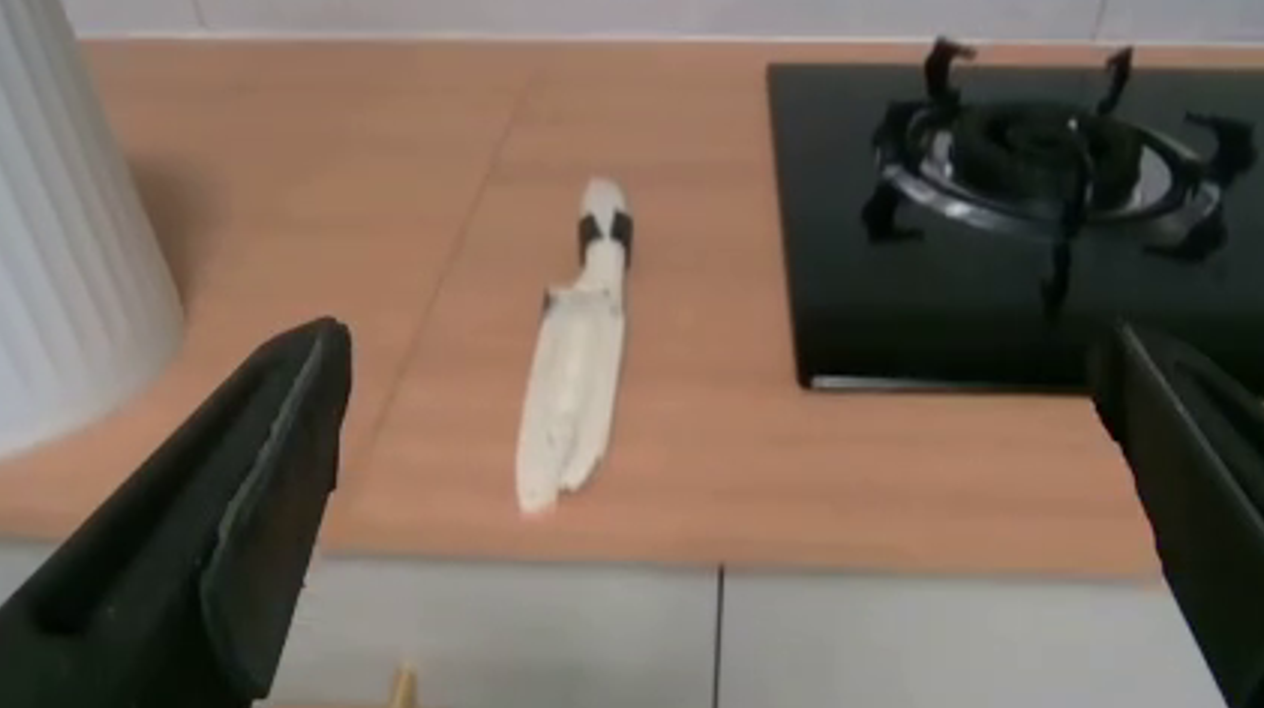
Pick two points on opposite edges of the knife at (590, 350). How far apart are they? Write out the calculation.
Actual size ≈ 4.3 cm
Endpoints: (536, 341), (622, 356)
Apparent size = sqrt((622 - 536)^2 + (356 - 341)^2) = 87 px
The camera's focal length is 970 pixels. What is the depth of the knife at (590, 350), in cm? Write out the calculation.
Distance from the camera = focal length * actual size / apparent size = 970 * 4.3 / 87 = 47.9 cm
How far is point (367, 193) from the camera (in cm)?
62.0
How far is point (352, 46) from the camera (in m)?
0.846
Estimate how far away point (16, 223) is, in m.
0.384
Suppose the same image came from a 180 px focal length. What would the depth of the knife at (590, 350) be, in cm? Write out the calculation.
Distance from the camera = focal length * actual size / apparent size = 180 * 4.3 / 87 = 8.9 cm
